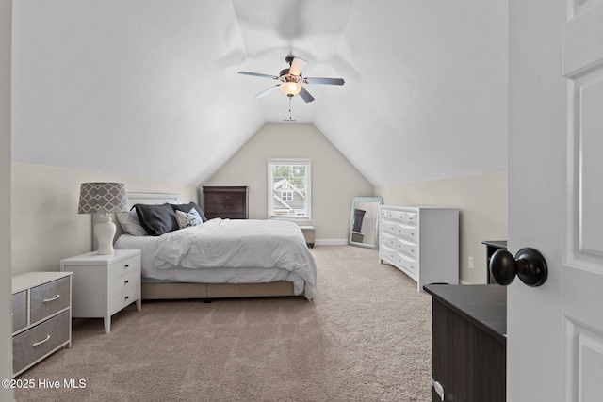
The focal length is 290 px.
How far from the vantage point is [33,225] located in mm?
2289

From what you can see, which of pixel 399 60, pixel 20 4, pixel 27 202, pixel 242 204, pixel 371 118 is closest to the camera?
pixel 20 4

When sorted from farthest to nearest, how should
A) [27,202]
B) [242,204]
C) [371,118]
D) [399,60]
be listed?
[242,204] > [371,118] > [399,60] > [27,202]

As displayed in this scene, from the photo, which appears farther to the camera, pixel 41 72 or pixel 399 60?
pixel 399 60

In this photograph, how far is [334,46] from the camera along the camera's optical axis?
3.65 meters

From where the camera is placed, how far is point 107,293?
7.55 ft

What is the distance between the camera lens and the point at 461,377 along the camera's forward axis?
0.78 m

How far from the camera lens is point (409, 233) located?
12.2 feet

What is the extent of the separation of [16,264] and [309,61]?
377 centimetres

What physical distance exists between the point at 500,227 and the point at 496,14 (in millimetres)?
1821

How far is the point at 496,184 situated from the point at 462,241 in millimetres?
872

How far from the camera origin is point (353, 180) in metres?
6.89

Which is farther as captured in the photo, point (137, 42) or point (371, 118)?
point (371, 118)

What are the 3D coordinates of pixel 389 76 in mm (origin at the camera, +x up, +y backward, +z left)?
(1327, -3139, -940)

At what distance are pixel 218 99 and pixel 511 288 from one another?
4.17 metres

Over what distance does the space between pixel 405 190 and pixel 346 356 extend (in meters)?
3.67

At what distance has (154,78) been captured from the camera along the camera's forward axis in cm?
276

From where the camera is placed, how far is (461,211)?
3.42 metres

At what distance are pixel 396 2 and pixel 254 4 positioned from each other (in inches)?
53.9

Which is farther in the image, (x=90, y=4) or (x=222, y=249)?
(x=222, y=249)

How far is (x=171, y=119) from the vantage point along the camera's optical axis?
3.52 m

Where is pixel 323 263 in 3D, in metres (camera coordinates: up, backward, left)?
(-1.02, -4.82, -0.36)

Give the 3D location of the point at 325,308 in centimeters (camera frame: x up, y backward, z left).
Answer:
(-104, -285, -23)
